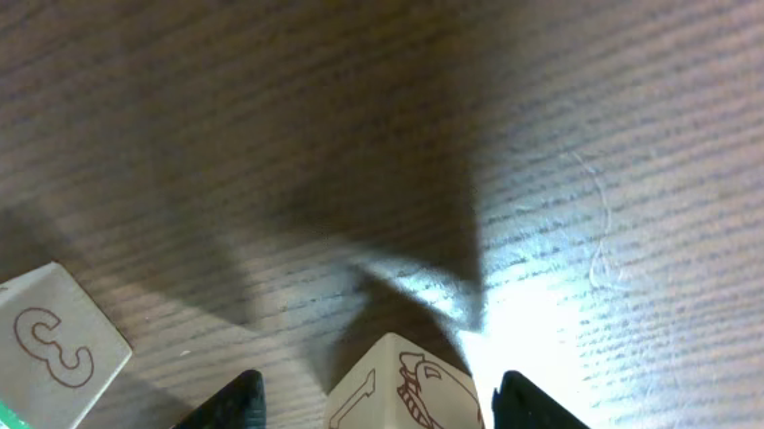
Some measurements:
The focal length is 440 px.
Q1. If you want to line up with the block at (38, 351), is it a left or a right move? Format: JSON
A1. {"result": "left"}

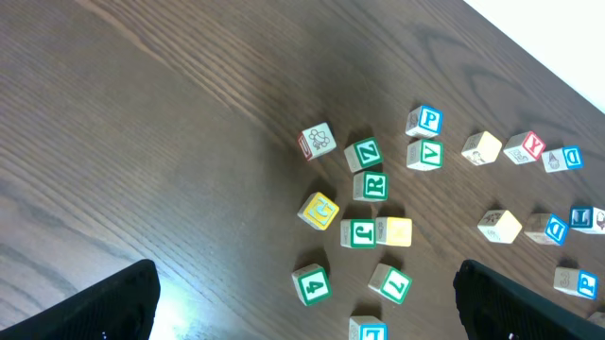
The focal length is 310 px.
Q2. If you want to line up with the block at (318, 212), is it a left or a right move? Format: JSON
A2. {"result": "right"}

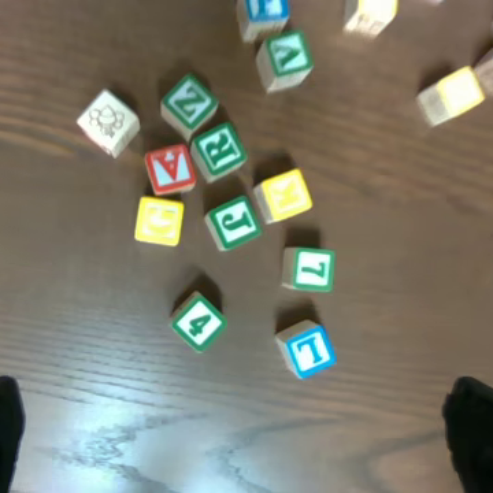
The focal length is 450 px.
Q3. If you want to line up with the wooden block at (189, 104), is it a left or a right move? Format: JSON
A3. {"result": "left"}

